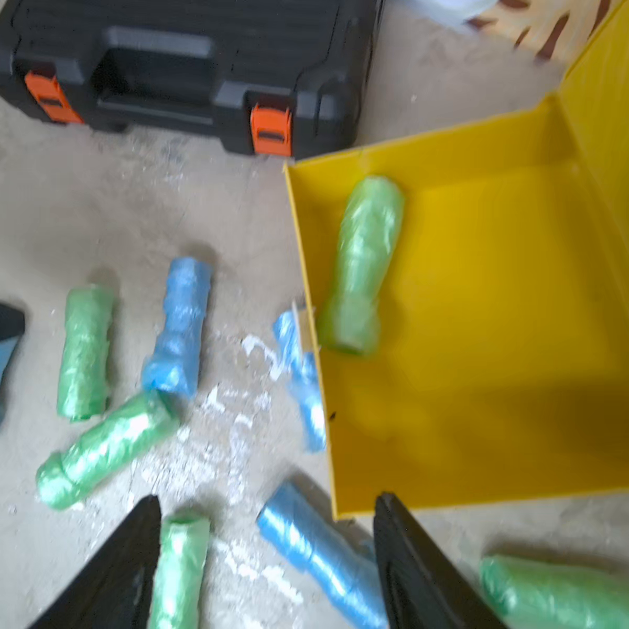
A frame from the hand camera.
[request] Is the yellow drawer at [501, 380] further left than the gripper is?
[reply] No.
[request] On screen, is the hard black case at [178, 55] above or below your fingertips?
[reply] Above.
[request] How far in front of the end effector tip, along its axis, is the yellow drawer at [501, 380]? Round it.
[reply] 12cm.
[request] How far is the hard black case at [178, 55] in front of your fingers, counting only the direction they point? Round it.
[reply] 32cm.
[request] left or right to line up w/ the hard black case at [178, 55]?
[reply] Left.
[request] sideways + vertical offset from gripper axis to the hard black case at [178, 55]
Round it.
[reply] 8cm to the left, 14cm up.
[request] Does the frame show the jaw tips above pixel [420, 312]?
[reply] No.
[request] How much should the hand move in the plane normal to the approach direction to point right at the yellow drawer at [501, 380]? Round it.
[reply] 15cm to the right, 5cm down.
